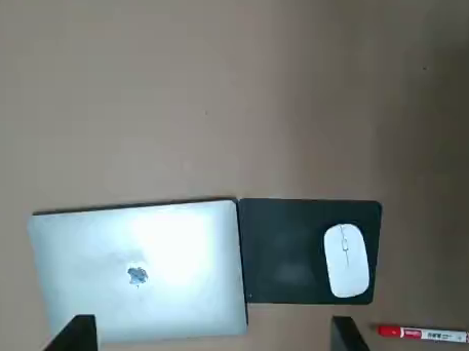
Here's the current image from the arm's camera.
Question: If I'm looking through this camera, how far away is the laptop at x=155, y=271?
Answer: 59.3 cm

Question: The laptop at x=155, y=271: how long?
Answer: 30.6 cm

